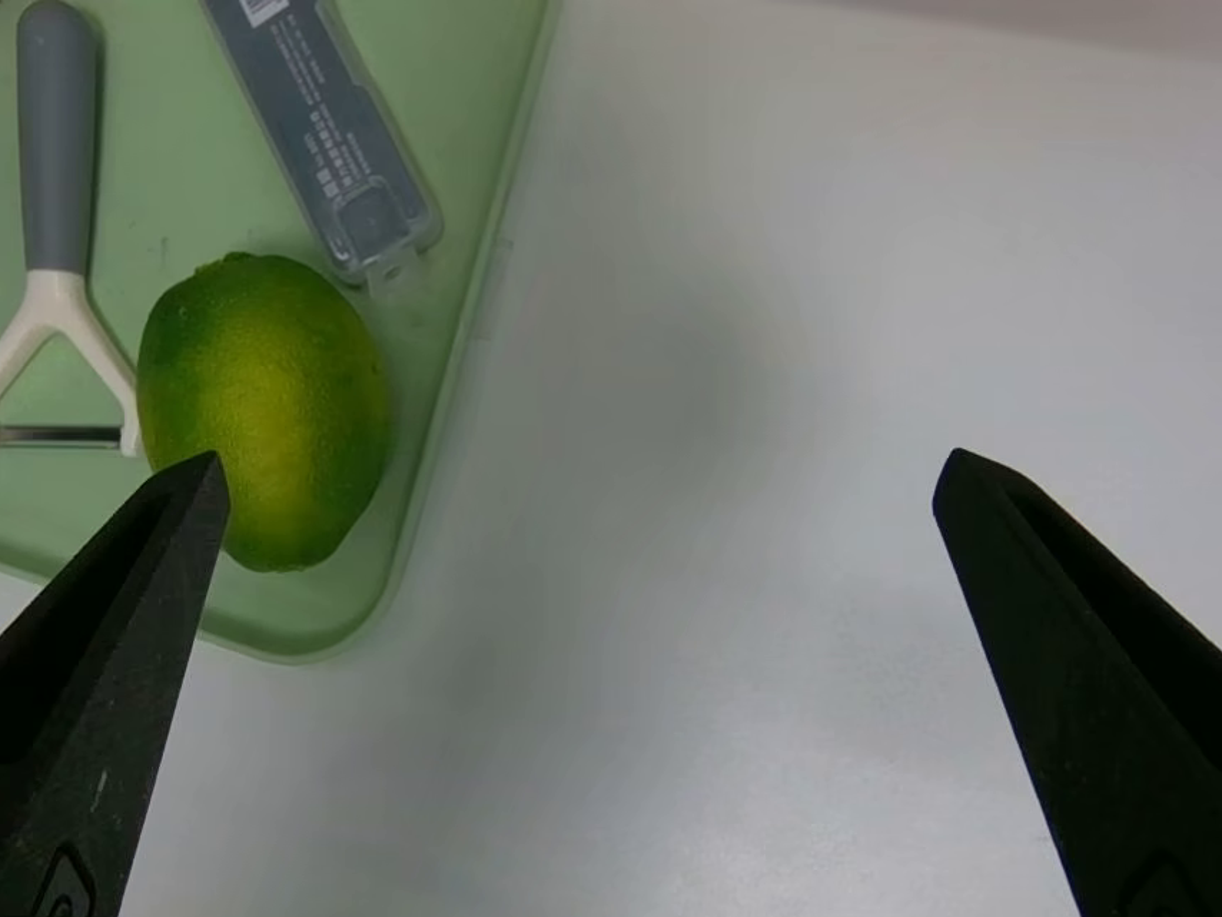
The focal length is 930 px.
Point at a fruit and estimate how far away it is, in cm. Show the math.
Pixel: (258, 369)
Opposite edges: (169, 290), (361, 512)
Size in pixels = √((361 - 169)² + (512 - 290)²) = 294 px
True size ≈ 7.5 cm
Distance = focal length × true size / size in pixels = 930 × 7.5 / 294 = 23.7 cm
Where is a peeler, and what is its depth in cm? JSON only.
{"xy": [55, 312], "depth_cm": 29.1}
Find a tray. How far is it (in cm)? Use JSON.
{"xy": [195, 202], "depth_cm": 29.7}
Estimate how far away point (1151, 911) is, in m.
0.073
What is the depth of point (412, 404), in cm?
28.1
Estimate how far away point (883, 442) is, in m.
0.257
